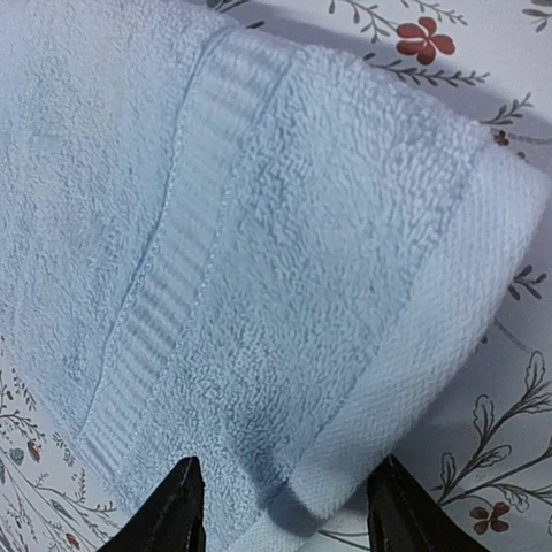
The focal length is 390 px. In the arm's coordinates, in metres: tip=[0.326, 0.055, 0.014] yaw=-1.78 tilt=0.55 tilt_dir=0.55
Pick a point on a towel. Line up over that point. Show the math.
Towel: at (237, 247)
Spot straight below the gripper: (287, 472)
Gap right in the image ~ -0.011 m
Gap up in the image ~ 0.058 m
Image right, in the arm's axes = (cos(yaw), sin(yaw)) = (cos(-1.78), sin(-1.78)) = (-0.208, -0.978)
Image up, in the arm's axes = (-sin(yaw), cos(yaw)) = (0.978, -0.208)
Move = gap right * image right + gap up * image up = -0.011 * (-0.208, -0.978) + 0.058 * (0.978, -0.208) = (0.059, -0.001) m
Target = tip + move = (0.326, 0.055) + (0.059, -0.001) = (0.385, 0.054) m
Length of the move = sqrt(0.059**2 + (-0.001)**2) = 0.059 m
Lined up to begin with (within 0.02 m)? 0.059 >= 0.02, so no
